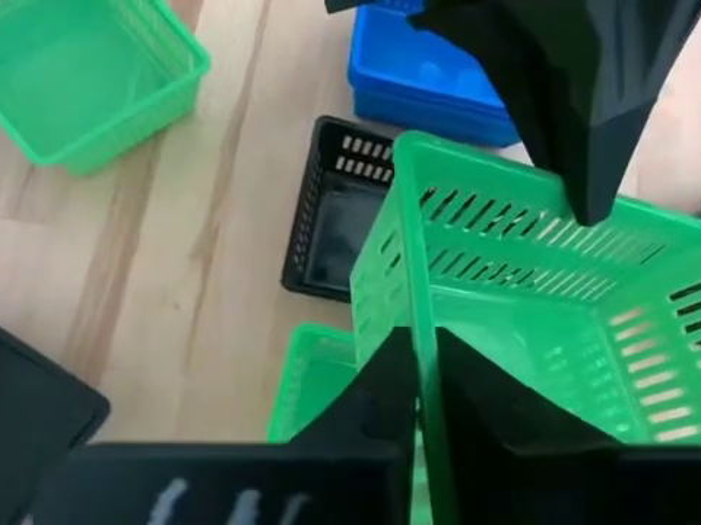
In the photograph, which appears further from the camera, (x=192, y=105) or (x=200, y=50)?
(x=192, y=105)

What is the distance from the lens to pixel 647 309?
0.171 meters

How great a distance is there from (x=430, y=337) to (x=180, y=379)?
238 millimetres

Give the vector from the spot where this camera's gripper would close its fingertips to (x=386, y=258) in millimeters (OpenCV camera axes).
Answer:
(-5, -20, 13)

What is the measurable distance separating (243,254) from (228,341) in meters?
0.057

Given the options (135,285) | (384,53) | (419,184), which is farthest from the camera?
(384,53)

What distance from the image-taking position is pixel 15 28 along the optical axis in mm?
315

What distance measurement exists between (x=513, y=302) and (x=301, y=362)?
12.4 centimetres

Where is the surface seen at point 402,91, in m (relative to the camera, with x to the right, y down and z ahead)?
(0.032, -0.105, 0.288)

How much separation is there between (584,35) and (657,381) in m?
0.131

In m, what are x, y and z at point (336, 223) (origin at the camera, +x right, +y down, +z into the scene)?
(-0.009, -0.027, 0.327)

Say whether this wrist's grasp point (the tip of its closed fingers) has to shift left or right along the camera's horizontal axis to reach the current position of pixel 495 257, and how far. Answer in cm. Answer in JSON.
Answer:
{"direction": "right", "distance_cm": 3.5}

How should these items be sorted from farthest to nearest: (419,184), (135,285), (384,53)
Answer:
(384,53)
(135,285)
(419,184)

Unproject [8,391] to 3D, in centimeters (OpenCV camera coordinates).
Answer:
(-19.4, 7.3, 27.2)

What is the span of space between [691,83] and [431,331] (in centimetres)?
47.2

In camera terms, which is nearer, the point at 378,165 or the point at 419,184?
the point at 419,184

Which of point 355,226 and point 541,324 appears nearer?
point 541,324

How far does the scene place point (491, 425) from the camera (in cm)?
6.2

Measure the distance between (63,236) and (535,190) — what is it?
0.281 meters

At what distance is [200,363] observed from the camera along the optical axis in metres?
0.295

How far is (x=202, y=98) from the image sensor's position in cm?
33.0

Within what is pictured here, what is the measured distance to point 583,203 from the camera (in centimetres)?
13.2

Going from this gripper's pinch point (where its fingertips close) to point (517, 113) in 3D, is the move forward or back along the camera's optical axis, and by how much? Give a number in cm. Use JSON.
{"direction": "forward", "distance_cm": 2.5}

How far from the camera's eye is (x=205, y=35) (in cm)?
34.0

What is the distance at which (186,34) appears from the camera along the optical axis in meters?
0.275

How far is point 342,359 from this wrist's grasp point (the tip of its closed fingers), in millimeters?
189

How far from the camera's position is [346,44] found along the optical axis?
359mm
